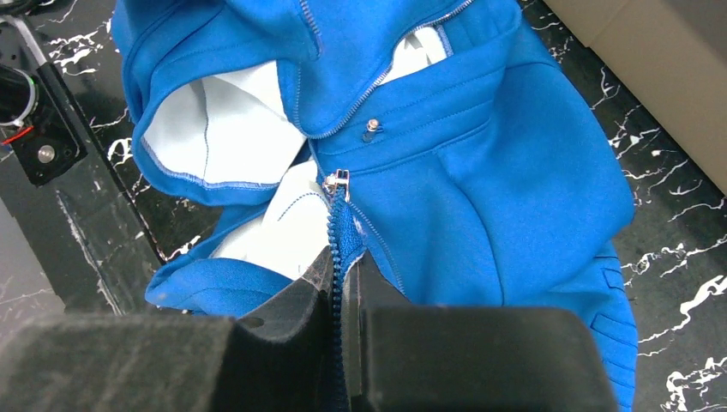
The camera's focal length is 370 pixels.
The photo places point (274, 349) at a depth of 4.6 cm.
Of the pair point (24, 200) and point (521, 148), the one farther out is point (24, 200).
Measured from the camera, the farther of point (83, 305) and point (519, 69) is point (83, 305).
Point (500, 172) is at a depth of 29.5 cm.
